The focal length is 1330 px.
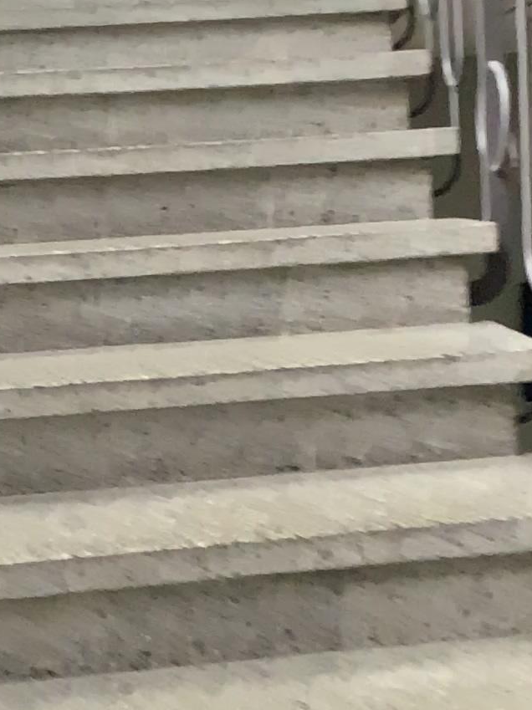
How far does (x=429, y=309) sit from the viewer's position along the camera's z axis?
2149 mm

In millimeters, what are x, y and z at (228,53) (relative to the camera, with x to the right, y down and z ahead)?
(-76, -625, 2775)

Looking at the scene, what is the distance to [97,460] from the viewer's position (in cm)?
185

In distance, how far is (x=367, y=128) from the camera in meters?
2.51

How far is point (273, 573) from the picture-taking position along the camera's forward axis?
5.21 ft

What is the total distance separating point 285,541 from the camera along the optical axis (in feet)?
5.22

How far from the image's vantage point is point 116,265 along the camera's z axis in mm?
2176

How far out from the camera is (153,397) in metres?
1.87

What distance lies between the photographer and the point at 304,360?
1.96 meters

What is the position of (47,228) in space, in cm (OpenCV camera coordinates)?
(-38, -22, 232)

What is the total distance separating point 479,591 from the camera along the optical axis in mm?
1627
